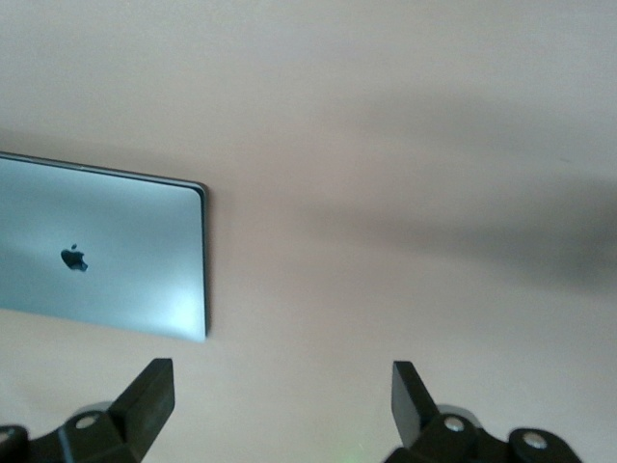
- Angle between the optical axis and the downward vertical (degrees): 28°
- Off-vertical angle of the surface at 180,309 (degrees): 89°
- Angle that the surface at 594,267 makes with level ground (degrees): 0°
